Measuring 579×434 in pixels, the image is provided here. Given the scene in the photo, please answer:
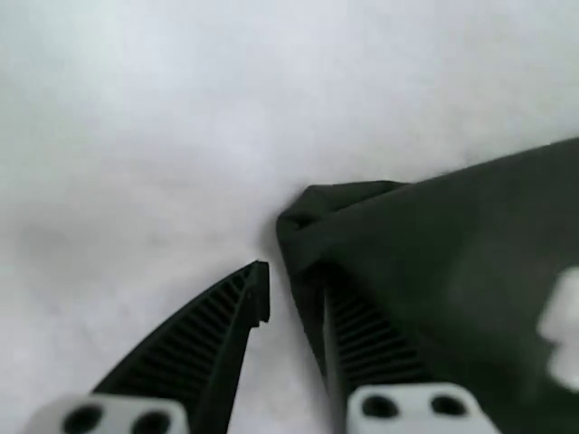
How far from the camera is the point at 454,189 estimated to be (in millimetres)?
118

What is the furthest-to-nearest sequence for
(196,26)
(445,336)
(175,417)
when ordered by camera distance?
(445,336) > (196,26) > (175,417)

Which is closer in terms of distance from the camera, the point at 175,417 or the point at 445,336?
the point at 175,417

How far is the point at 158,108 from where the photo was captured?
0.371ft

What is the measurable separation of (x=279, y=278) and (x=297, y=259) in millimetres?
10

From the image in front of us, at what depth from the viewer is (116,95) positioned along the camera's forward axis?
4.41 inches

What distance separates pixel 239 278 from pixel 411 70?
7.4cm

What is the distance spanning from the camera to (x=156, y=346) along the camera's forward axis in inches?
3.63

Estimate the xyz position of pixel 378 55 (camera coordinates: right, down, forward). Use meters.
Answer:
(0.026, -0.041, 0.108)

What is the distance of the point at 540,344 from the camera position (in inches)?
5.35

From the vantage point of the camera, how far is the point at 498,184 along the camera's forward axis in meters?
0.118

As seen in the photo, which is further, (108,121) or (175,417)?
(108,121)

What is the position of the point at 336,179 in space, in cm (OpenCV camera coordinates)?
(1.6, -1.0, 12.1)

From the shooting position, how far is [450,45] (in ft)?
0.345

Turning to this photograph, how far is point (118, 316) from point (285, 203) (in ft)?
0.221

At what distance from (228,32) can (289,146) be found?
3.4 centimetres

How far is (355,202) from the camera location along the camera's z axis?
0.121 meters
